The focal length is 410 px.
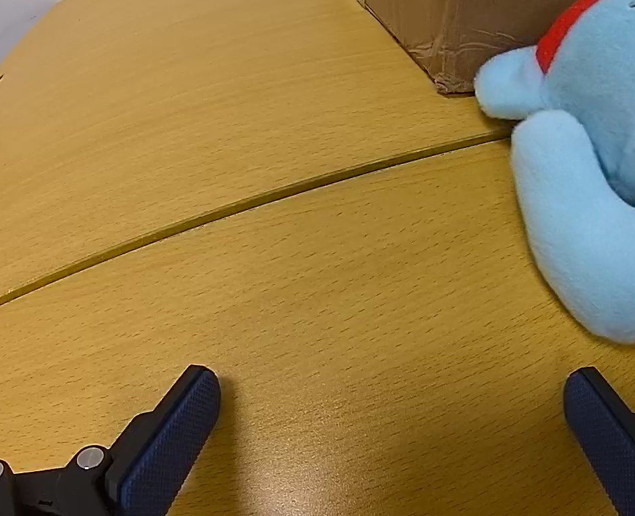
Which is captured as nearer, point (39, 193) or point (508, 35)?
point (508, 35)

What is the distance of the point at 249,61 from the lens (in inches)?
8.91

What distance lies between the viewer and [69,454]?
106 millimetres

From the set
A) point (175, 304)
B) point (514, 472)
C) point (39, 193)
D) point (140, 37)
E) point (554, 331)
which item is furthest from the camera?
point (140, 37)

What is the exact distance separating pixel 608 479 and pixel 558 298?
0.06 meters

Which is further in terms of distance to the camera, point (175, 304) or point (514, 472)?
point (175, 304)

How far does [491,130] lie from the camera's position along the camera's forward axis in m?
0.16

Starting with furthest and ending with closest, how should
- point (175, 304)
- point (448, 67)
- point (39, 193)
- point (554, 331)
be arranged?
point (39, 193) → point (448, 67) → point (175, 304) → point (554, 331)

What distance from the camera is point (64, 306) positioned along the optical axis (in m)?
0.14

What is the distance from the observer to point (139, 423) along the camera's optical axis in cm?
8.3

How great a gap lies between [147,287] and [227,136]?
81 millimetres

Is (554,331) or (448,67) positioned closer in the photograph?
(554,331)

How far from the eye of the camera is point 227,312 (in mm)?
129

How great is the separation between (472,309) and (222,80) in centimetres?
18.6

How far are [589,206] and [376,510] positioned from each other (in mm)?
103

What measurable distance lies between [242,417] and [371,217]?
79 mm

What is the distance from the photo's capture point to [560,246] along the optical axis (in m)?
0.10

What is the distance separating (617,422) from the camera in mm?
65

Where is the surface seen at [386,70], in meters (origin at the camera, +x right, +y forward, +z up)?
(0.034, 0.201, 0.100)

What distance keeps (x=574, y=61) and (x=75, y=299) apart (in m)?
0.20

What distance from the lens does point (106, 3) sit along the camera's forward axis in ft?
1.43

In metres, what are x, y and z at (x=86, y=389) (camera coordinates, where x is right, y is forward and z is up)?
(-0.080, 0.119, -0.044)

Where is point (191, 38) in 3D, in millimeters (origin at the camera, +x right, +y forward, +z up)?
(-101, 269, 163)
